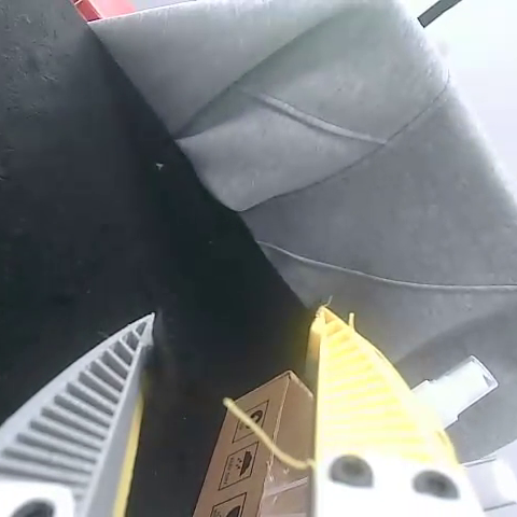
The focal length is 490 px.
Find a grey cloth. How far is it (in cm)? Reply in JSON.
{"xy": [317, 113], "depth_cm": 37.9}
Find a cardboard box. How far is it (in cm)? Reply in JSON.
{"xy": [247, 484], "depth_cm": 23.8}
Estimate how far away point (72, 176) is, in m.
0.320
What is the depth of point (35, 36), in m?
0.378
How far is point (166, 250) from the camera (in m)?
0.355
